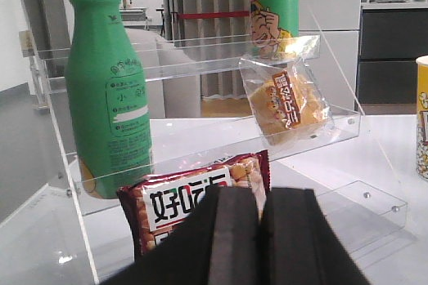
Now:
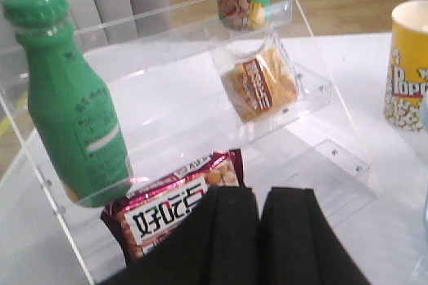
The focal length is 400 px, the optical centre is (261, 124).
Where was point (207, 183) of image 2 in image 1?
[231, 176]
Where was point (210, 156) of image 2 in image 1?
[236, 155]
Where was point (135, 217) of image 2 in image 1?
[152, 196]
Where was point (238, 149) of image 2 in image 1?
[265, 150]
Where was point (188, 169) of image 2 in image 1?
[212, 163]
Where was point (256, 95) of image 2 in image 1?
[285, 108]
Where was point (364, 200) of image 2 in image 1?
[403, 241]
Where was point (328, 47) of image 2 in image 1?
hidden
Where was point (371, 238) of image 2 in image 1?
[416, 275]
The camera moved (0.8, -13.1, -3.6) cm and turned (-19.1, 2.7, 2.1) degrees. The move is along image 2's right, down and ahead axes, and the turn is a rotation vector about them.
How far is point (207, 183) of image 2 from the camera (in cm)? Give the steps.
Match in image 1: (231, 176)
Lens distortion: small
With the camera's turn undone = (231, 176) rotated by (19.1, -2.7, -2.1) degrees = (211, 43)
Shift in y = 43 - 183 = -140 px
Pixels from centre = 43 - 124 = -81 px
Depth = (focal length × move down - pixels from centre × move ahead) / shift = (400 × (-13.1) - (-81) × (-3.6)) / (-140) = (-5240 - 291.6) / (-140) = -5531.6 / (-140) = 39.5 cm
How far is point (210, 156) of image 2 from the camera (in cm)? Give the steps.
Match in image 1: (236, 155)
Lens distortion: small
With the camera's turn undone = (236, 155) rotated by (19.1, -2.7, -2.1) degrees = (214, 20)
Shift in y = 20 - 156 = -136 px
Pixels from centre = 20 - 124 = -104 px
Depth = (focal length × move down - pixels from centre × move ahead) / shift = (400 × (-13.1) - (-104) × (-3.6)) / (-136) = (-5240 - 374.4) / (-136) = -5614.4 / (-136) = 41.3 cm
